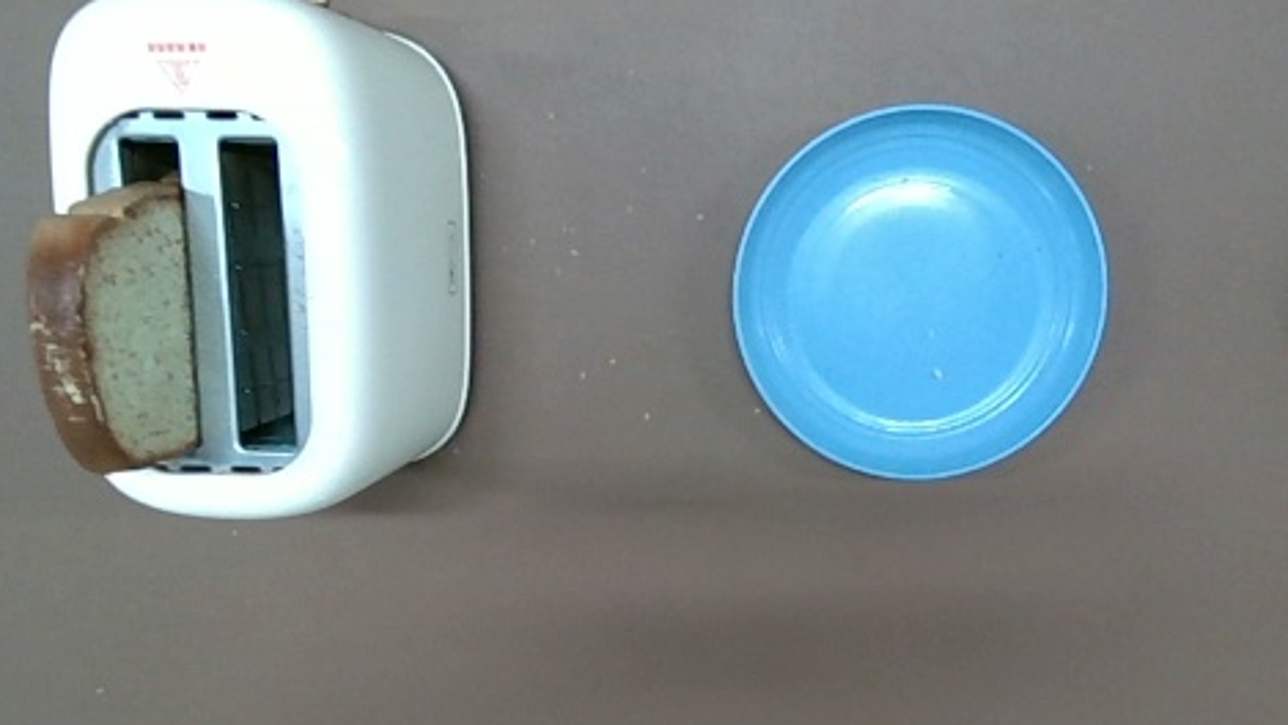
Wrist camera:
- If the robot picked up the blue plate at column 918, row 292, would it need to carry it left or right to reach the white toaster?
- Left.
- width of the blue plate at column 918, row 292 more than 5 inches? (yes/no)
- Yes.
